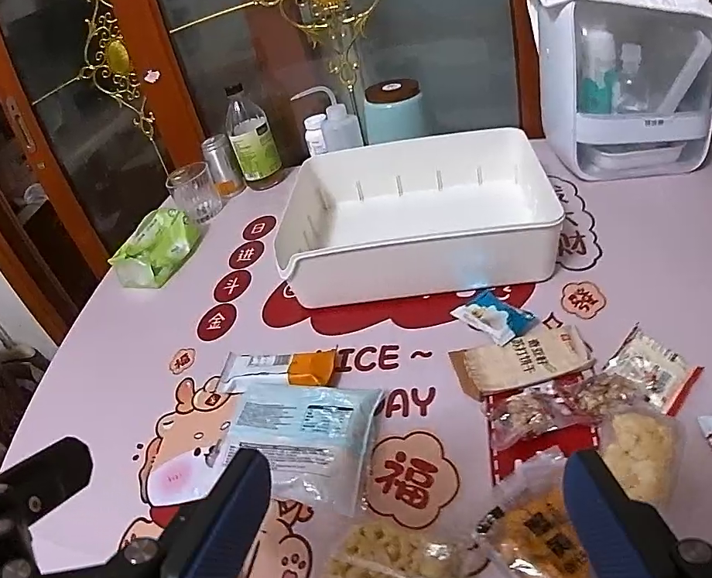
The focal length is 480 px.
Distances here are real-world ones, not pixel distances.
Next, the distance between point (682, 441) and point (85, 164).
121.8 centimeters
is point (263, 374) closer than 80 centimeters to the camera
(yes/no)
yes
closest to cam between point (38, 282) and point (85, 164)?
point (85, 164)
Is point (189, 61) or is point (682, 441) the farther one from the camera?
point (189, 61)
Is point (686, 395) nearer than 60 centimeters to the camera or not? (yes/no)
yes
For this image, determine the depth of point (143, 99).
84.9 centimeters
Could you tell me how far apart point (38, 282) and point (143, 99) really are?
74.1 centimeters
